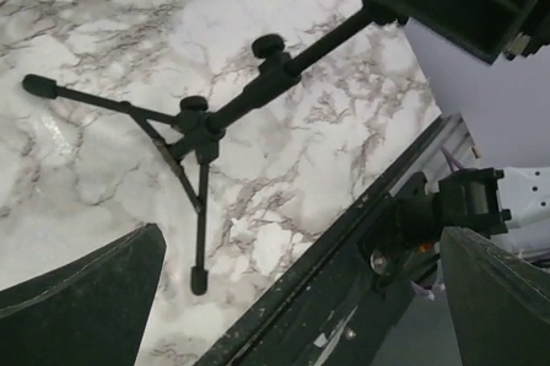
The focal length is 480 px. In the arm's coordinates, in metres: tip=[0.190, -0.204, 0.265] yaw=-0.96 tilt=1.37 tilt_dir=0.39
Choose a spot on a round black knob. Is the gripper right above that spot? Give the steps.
Round black knob: at (194, 105)
Spot straight below the gripper: (31, 311)
Gap right in the picture ~ 0.059 m
Gap up in the picture ~ 0.153 m
Picture right, in the arm's axes = (cos(yaw), sin(yaw)) = (cos(-0.96), sin(-0.96)) = (0.574, -0.819)
Picture up, in the arm's axes = (-sin(yaw), cos(yaw)) = (0.819, 0.574)
Move = gap right * picture right + gap up * picture up = 0.059 * (0.574, -0.819) + 0.153 * (0.819, 0.574) = (0.159, 0.040) m
New position = tip + move = (0.190, -0.204) + (0.159, 0.040) = (0.349, -0.164) m
Length of the move = sqrt(0.159**2 + 0.040**2) = 0.164 m
Lined up (within 0.02 m)? 0.164 >= 0.02, so no
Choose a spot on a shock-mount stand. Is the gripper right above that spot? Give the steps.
Shock-mount stand: at (203, 127)
Spot straight below the gripper: (31, 311)
Gap right in the picture ~ 0.066 m
Gap up in the picture ~ 0.134 m
Picture right, in the arm's axes = (cos(yaw), sin(yaw)) = (cos(-0.96), sin(-0.96)) = (0.574, -0.819)
Picture up, in the arm's axes = (-sin(yaw), cos(yaw)) = (0.819, 0.574)
Move = gap right * picture right + gap up * picture up = 0.066 * (0.574, -0.819) + 0.134 * (0.819, 0.574) = (0.148, 0.023) m
New position = tip + move = (0.190, -0.204) + (0.148, 0.023) = (0.338, -0.181) m
Length of the move = sqrt(0.148**2 + 0.023**2) = 0.150 m
Lined up (within 0.02 m)? 0.150 >= 0.02, so no
